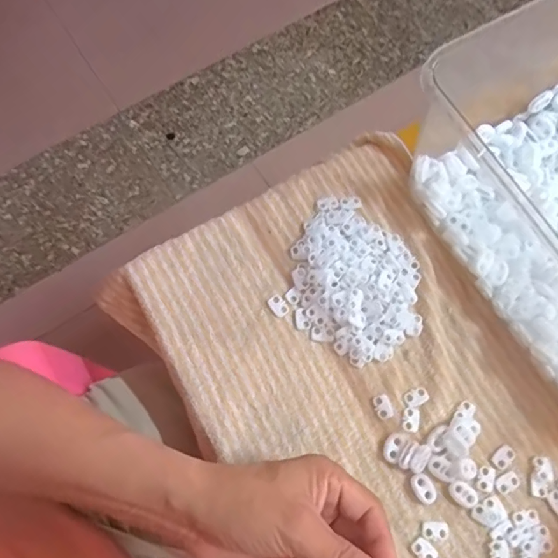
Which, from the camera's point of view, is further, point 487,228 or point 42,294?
point 42,294

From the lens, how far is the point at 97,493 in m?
0.299

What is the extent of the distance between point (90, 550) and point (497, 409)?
1.048 feet

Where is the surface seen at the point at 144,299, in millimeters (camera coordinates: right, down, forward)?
(-110, 17, 403)

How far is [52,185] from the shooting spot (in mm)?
972

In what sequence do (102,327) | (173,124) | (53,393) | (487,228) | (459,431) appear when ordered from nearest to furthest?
(53,393), (459,431), (487,228), (102,327), (173,124)

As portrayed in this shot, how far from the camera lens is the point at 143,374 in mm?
462

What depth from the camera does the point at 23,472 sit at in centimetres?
31.0

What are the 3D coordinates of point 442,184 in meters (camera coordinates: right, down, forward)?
(0.135, -0.078, 0.409)

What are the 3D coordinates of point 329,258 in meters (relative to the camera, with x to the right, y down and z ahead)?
(0.042, -0.017, 0.404)

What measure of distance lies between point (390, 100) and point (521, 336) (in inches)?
30.47

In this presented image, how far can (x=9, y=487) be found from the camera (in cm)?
30.9

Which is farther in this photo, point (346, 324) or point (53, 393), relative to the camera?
point (346, 324)

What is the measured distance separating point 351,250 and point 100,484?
255mm

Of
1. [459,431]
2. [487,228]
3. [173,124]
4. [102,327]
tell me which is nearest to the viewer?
[459,431]

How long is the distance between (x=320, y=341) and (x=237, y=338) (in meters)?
0.067

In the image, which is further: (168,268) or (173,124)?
(173,124)

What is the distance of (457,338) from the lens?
15.65 inches

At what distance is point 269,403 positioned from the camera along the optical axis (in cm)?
37.7

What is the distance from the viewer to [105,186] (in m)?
0.982

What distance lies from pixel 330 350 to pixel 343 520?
0.127 meters

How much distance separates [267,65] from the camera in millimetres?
1102

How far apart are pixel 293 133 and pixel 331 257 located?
70.5 centimetres
